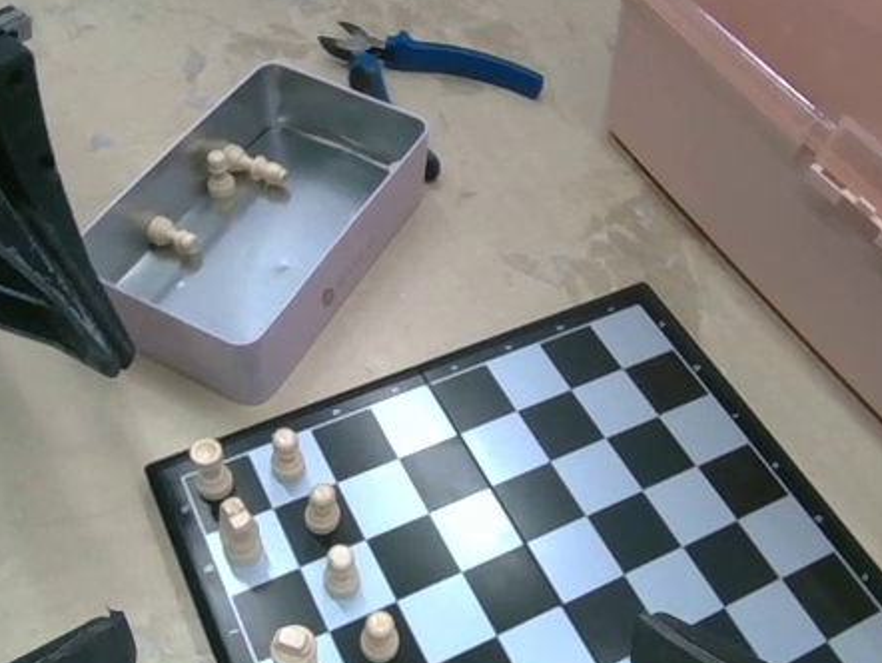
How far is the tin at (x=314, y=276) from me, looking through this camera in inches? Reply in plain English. Relative to the camera, the tin at (x=314, y=276) sits at a depth of 17.0 inches.
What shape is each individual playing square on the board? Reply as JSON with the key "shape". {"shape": "square"}
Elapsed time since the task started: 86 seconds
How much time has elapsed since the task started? 86 seconds have elapsed since the task started.
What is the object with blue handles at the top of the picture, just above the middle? A pair of wire cutters
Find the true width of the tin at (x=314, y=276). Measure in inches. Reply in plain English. The physical width of the tin at (x=314, y=276) comes out to 5.2 inches.
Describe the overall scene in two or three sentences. A black and white chessboard sits on a beige surface with several cream-coloured pieces set up along one side. Behind it is an open metal container with a few more pieces inside, next to a blue-handled hand tool. A large pinkish box stands at the right, and dark parts of a gripper show at the edges.
